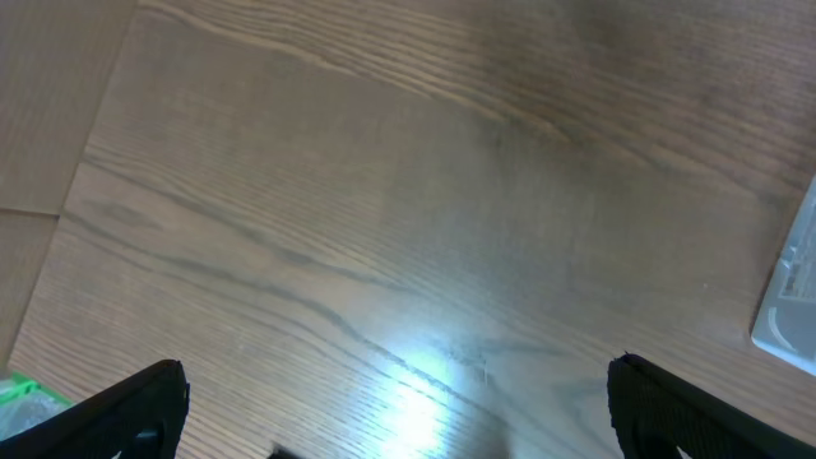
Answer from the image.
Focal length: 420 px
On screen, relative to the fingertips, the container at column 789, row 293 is higher.
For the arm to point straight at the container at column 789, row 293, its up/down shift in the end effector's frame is 126 mm down.
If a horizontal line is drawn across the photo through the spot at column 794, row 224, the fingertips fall below it.
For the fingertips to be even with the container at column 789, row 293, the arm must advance 215 mm.
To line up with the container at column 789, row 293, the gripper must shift right.
